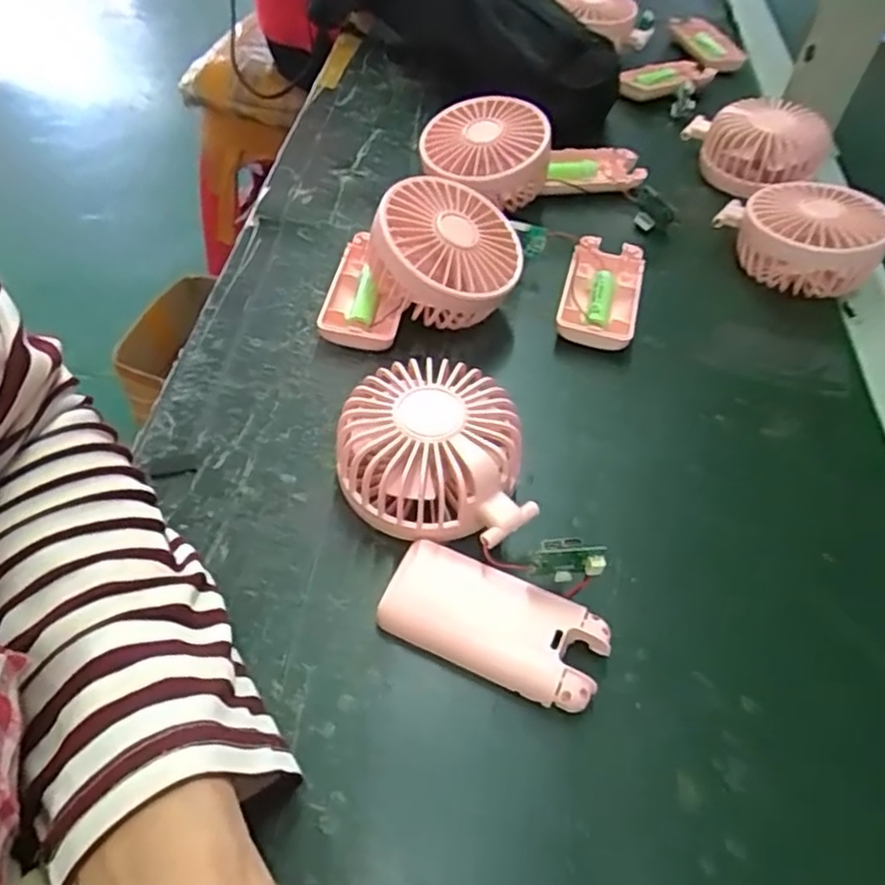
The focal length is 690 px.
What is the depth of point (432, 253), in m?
0.381
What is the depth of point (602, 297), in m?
0.431
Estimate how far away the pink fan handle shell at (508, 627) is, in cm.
29.7
